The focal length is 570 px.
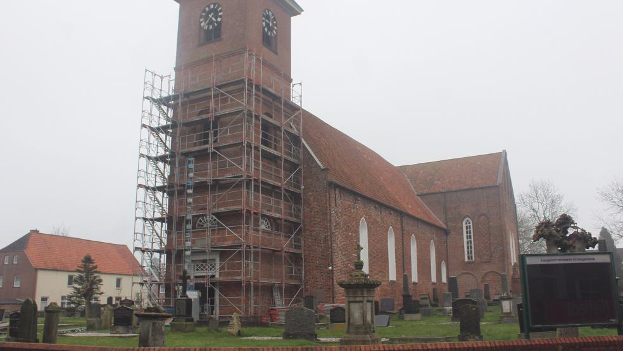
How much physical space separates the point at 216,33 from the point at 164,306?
1307 centimetres

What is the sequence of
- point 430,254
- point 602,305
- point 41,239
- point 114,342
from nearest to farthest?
point 602,305, point 114,342, point 430,254, point 41,239

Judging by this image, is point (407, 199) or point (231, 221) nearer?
point (231, 221)

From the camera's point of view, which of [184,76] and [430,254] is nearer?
[184,76]

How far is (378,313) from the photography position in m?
24.9

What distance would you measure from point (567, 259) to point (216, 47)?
20.4 metres

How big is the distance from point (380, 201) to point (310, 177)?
6.22 m

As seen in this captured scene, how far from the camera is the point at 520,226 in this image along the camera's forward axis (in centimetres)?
6184

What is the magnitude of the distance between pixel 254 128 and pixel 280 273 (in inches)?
265

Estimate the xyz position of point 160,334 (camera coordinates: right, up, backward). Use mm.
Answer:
(-3162, -3321, -11859)

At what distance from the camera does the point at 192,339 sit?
613 inches

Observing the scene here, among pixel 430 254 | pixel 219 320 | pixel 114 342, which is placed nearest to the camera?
pixel 114 342

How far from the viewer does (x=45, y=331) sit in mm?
13727

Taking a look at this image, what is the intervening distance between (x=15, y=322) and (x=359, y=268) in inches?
380

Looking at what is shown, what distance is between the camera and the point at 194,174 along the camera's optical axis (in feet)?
85.3

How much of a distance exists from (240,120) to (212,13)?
617 centimetres

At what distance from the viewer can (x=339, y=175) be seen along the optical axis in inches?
1141

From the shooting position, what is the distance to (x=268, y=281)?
24.3m

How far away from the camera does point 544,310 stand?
35.4ft

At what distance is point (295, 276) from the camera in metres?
26.7

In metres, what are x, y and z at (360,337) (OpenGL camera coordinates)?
(1.16, -3.83, -13.42)

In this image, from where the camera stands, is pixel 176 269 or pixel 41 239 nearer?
pixel 176 269

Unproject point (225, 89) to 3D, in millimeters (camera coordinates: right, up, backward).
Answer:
(-3997, 4027, -26391)
